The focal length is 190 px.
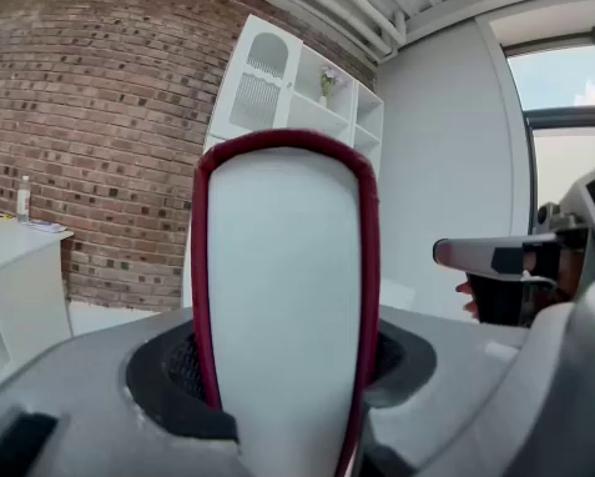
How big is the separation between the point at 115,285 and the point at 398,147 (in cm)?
207.4

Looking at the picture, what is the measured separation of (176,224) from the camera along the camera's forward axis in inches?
33.54

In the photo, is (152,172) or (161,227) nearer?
(152,172)

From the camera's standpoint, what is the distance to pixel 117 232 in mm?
702

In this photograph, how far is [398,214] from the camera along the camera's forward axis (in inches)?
50.68

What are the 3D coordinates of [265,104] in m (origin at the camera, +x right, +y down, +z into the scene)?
(-0.129, -0.552, 0.647)

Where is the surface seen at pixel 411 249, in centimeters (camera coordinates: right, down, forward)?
(78.2, 9.0, 121.6)

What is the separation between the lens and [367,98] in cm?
100.4

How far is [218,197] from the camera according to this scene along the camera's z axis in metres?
0.062

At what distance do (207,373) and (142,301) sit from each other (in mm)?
1143

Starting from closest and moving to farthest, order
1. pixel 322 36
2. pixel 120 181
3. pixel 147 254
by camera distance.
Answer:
pixel 120 181 < pixel 147 254 < pixel 322 36

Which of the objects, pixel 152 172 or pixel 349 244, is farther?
pixel 152 172

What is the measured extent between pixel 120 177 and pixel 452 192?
6.307ft

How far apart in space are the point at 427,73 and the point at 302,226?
80.51 inches

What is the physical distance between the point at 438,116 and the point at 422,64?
2.016 ft

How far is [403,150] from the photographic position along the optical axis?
4.142 feet

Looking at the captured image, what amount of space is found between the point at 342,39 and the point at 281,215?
2106mm

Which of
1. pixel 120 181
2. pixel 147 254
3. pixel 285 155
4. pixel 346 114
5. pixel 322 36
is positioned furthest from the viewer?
pixel 322 36

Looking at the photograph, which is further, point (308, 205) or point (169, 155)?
point (169, 155)

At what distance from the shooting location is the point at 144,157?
68.8 cm

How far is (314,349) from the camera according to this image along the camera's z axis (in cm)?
6.5

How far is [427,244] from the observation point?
114.8cm

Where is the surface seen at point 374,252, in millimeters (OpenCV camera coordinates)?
(27, 5, 65)
